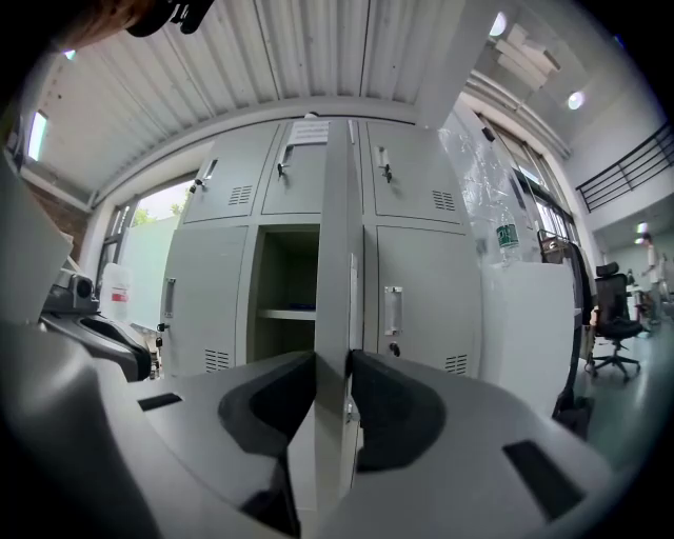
### How far is the surface at (463, 195) from the surface at (349, 284)? [centimetres] Round it.
roughly 54 centimeters

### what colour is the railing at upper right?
Black

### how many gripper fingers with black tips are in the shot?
There are two black-tipped gripper fingers.

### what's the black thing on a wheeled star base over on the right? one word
Chair

### Compare the surface at (401, 163) with the door at pixel (338, 263): which one is closer to the camera?
the door at pixel (338, 263)

### What's the 3D distance the door at pixel (338, 263) to the surface at (309, 213)? [centimetres] Round it.
roughly 31 centimeters

